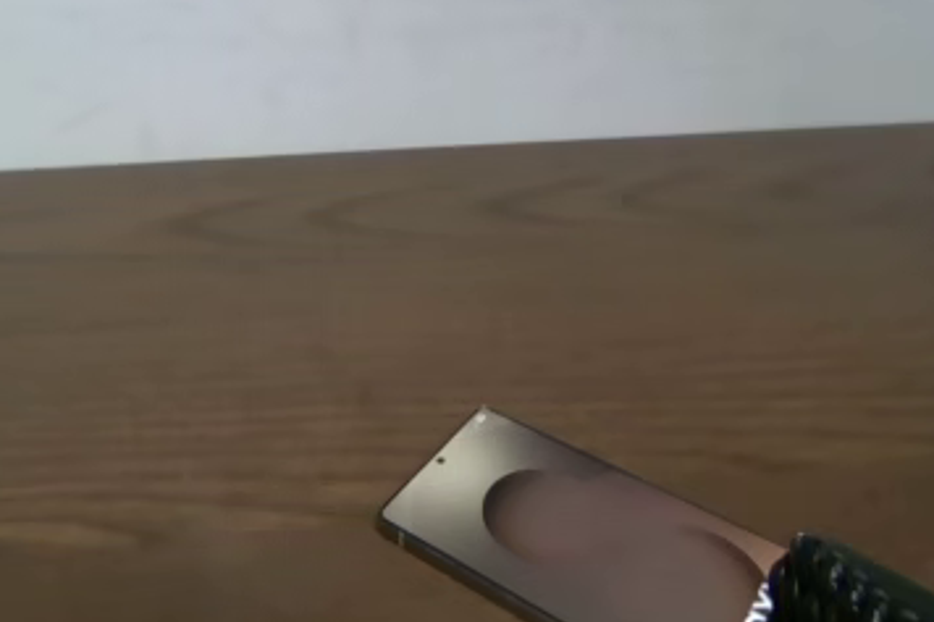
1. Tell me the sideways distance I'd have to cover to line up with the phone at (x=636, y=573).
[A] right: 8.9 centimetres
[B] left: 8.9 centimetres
A
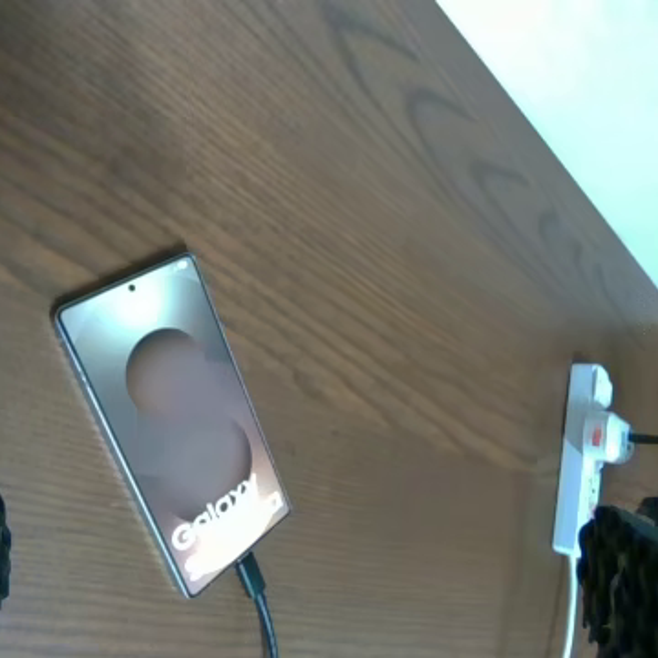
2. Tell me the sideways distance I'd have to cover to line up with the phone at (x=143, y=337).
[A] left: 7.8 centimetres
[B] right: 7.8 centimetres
A
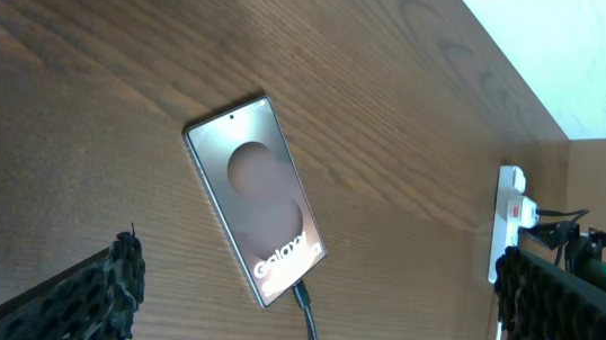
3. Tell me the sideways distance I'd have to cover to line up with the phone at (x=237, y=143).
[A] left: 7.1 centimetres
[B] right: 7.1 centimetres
A
